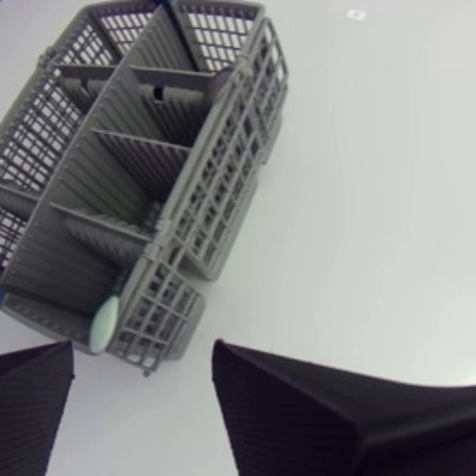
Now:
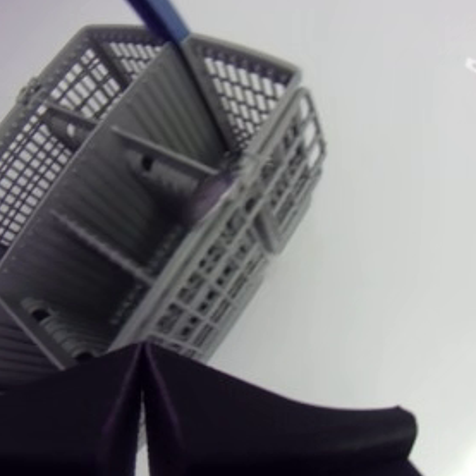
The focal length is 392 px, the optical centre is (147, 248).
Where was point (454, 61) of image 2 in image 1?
[335, 14]
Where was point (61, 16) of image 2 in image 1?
[10, 31]
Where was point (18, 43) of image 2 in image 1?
out of view
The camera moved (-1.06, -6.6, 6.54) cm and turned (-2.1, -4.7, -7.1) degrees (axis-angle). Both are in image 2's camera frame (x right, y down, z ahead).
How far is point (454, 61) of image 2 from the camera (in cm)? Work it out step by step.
Match in image 1: (335, 14)
Lens distortion: too large to triangulate
Estimated depth ≈ 22.1 cm
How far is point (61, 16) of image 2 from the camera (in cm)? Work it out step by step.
Match in image 1: (10, 31)
Lens distortion: too large to triangulate
Estimated depth ≈ 47.4 cm
